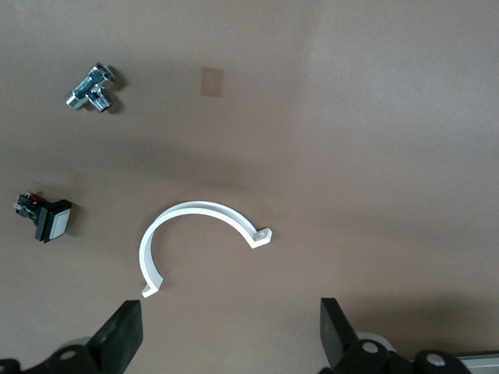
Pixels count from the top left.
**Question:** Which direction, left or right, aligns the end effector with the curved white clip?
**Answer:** right

